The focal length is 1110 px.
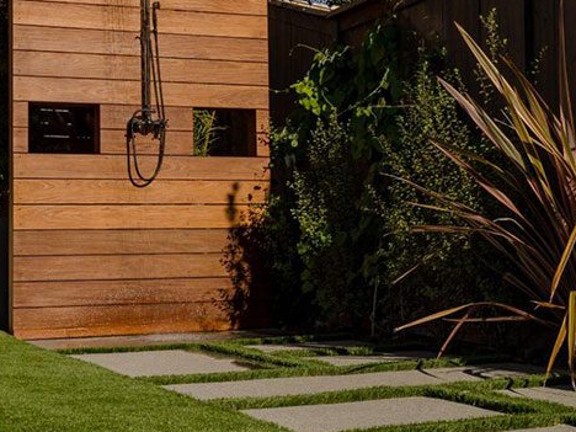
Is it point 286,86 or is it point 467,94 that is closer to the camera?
point 467,94

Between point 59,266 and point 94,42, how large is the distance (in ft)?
4.26

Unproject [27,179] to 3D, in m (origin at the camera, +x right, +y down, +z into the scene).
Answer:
(-1.43, -0.21, 6.37)

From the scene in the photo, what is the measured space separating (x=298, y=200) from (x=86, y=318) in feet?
4.49

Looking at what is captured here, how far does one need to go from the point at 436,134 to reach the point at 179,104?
2.25m

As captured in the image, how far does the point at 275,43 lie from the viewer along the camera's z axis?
27.8ft

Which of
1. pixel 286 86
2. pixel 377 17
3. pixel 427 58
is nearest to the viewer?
pixel 427 58

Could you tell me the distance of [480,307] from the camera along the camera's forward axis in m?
4.76

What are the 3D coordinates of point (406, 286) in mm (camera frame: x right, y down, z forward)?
(583, 344, 5414)

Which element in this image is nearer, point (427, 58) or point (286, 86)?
point (427, 58)

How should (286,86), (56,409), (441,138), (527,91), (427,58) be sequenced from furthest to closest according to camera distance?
(286,86), (427,58), (441,138), (527,91), (56,409)

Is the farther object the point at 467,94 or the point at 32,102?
the point at 32,102

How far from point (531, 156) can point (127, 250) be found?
10.1 feet

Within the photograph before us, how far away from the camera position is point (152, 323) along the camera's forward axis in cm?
655

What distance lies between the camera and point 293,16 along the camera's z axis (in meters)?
8.08

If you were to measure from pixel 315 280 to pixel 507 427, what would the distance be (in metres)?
3.11

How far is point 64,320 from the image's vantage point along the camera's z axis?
6.42 m

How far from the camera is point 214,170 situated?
6739 mm

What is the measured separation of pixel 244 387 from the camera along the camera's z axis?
13.3ft

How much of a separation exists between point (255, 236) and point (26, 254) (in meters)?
1.33

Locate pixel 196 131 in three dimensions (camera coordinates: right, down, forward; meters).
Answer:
(-0.56, -0.53, 6.98)

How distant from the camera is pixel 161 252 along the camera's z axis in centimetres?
660

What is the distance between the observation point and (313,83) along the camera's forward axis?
21.2ft
